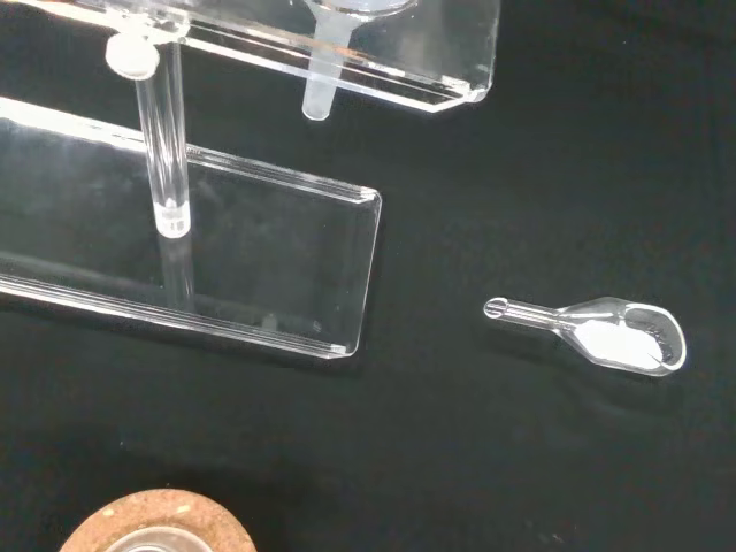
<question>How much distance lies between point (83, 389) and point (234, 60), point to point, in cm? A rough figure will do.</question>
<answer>Straight line: 20 cm.</answer>
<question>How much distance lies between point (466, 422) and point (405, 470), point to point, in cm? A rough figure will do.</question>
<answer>Straight line: 4 cm.</answer>
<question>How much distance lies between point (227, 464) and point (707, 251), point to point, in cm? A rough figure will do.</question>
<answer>Straight line: 30 cm.</answer>
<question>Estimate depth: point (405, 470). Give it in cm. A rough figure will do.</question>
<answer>32 cm or so.</answer>
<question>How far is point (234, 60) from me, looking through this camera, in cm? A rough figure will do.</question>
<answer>The depth is 40 cm.</answer>
